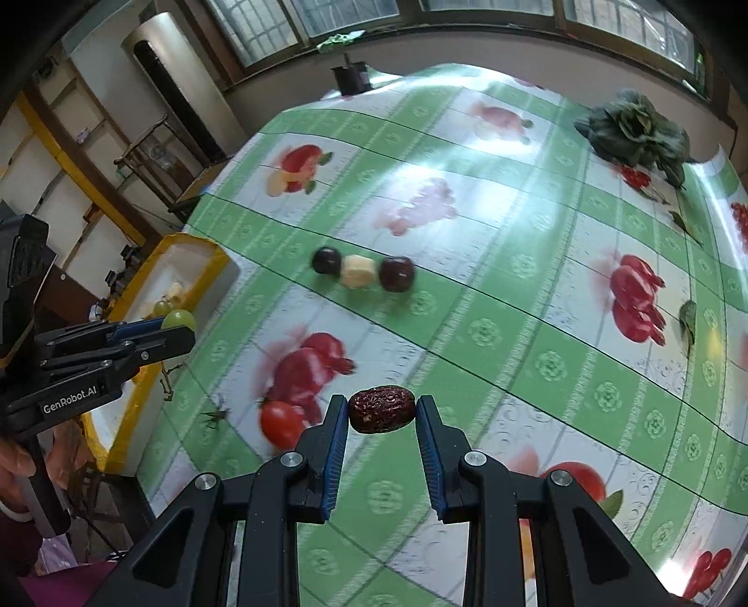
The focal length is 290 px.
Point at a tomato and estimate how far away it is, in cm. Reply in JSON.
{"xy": [281, 424], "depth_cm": 17.7}
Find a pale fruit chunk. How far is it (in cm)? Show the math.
Position in the image: (356, 271)
Edge pixels: (341, 271), (376, 271)
Span in pixels = 376 - 341 = 35 px
Real span ≈ 2.7 cm
Depth = focal length * real span / span in pixels = 290 * 2.7 / 35 = 22.4 cm
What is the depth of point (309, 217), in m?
0.306
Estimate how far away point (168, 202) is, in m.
1.256
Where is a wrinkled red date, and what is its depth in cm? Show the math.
Position in the image: (385, 407)
Edge pixels: (379, 386), (384, 432)
Span in pixels = sqrt((384 - 379)^2 + (432 - 386)^2) = 46 px
Real span ≈ 2.0 cm
Depth = focal length * real span / span in pixels = 290 * 2.0 / 46 = 12.6 cm
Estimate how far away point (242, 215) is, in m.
0.335
